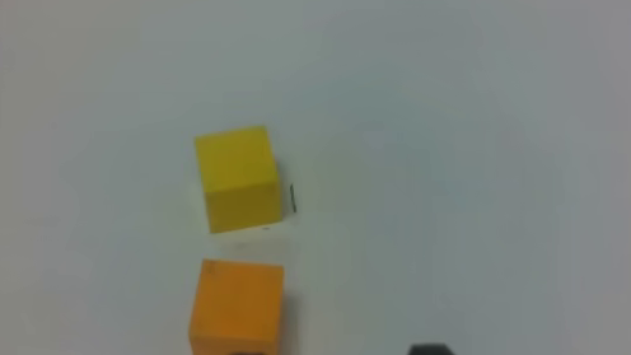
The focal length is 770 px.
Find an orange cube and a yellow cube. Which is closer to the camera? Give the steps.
Orange cube: pixel (237, 313), depth: about 36.3 cm
Yellow cube: pixel (237, 180), depth: about 40.9 cm
Depths: 36.3 < 40.9
Closer: orange cube
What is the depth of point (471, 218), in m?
0.444
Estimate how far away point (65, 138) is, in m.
0.475
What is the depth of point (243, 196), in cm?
41.4
